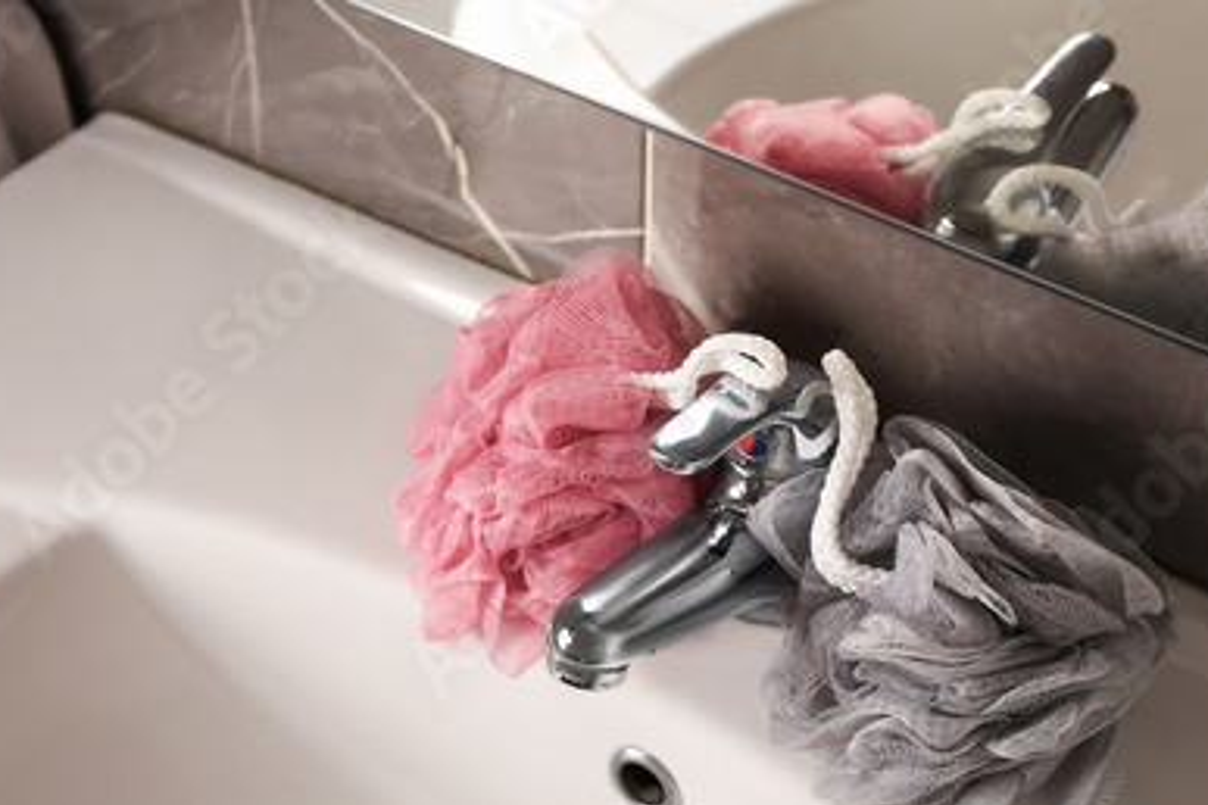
The Euclidean distance from the faucet handle at (744, 419) to the pink shower puff at (541, 453) measures eight centimetres.
In real life, the pink shower puff at (541, 453) is about twelve centimetres long.
